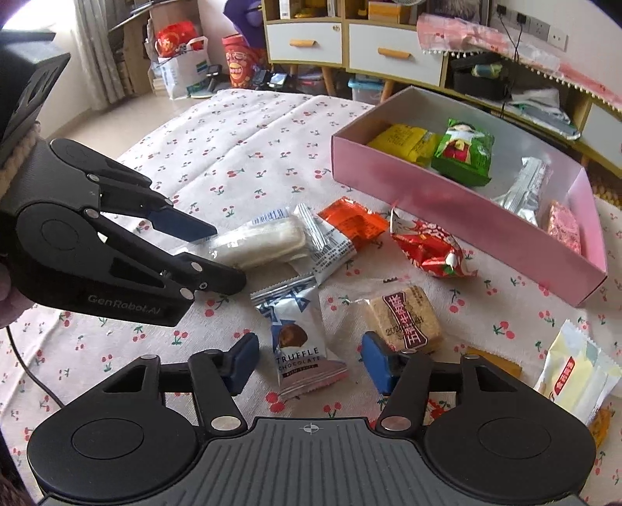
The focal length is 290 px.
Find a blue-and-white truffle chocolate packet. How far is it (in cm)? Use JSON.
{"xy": [301, 343], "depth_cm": 14.5}
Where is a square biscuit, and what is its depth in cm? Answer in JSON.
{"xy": [404, 318], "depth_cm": 14.9}
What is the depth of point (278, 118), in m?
0.347
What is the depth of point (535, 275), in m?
0.177
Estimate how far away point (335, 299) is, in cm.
17.6
